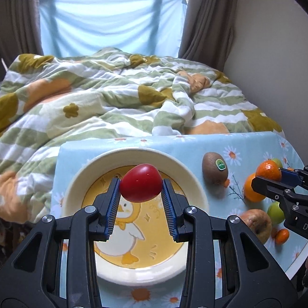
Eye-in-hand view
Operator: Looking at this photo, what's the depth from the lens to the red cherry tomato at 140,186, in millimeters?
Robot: About 104 millimeters from the camera.
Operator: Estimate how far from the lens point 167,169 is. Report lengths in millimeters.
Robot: Maybe 234 millimeters.
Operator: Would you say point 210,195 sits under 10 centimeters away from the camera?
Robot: no
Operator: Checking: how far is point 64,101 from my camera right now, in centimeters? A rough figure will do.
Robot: It's 50 centimeters away.
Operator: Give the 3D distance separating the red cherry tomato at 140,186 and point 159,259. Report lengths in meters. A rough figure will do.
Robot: About 0.14 meters.
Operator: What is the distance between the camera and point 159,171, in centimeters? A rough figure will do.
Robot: Depth: 24 centimeters.
